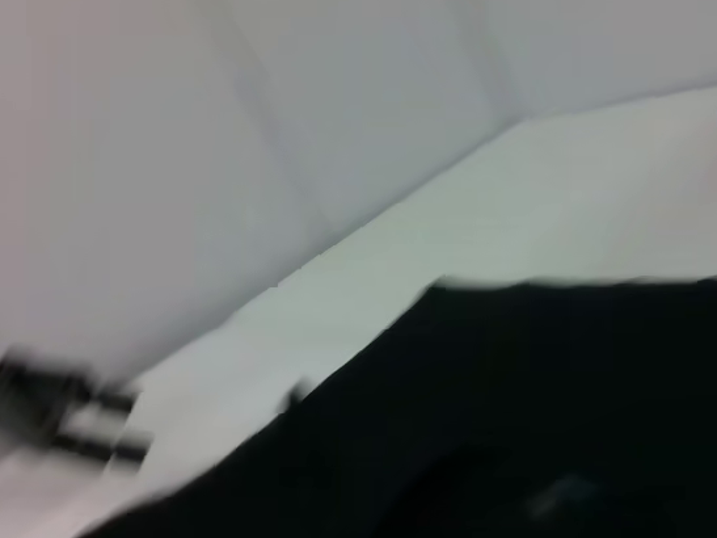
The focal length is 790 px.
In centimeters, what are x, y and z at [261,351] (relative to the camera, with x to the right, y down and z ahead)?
(-9.4, 7.9, 77.0)

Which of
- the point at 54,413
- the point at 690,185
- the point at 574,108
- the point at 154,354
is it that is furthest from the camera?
the point at 574,108

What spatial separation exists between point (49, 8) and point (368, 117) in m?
0.414

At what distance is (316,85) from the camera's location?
1.012 m

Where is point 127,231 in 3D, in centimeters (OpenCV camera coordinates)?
(-25.3, -4.1, 88.0)

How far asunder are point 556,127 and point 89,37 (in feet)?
2.049

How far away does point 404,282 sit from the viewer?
2.592 feet

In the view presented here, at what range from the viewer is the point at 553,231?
759 mm

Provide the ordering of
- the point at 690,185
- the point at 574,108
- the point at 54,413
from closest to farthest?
the point at 54,413, the point at 690,185, the point at 574,108

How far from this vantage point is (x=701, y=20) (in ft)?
3.104

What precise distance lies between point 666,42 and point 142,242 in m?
0.679

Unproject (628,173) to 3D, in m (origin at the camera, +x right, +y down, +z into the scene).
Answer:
(0.279, -0.098, 0.821)

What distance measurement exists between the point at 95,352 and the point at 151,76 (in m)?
0.308

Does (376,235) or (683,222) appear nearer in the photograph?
(683,222)

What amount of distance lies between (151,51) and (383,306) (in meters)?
0.395

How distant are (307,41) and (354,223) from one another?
0.240 metres

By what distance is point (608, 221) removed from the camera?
0.726 meters

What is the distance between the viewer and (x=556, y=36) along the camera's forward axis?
1.086 m

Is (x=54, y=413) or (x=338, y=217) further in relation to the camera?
(x=338, y=217)

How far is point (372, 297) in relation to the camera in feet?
2.578

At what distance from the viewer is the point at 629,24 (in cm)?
100.8

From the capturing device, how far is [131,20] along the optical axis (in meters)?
0.867

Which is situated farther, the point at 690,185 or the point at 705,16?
the point at 705,16
